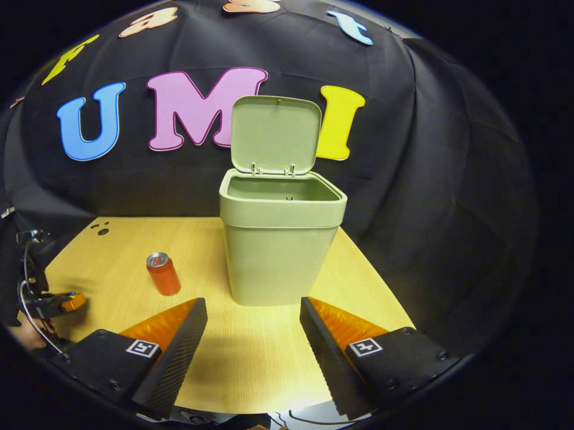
(1) What's the depth of the spot at x=351, y=350 in this frame?
Solution: 6.6 cm
(2) Depth reading at the spot at x=136, y=337?
Solution: 5.9 cm
(3) How far is the spot at x=323, y=291 from me, looking through this camera?
Solution: 45.8 cm
(4) is the spot at x=246, y=294 nearer to camera compared to the spot at x=388, y=135
Return a boolean.
Solution: True
(5) What's the distance to the spot at x=301, y=364 from the camera position?
Solution: 26.5 cm
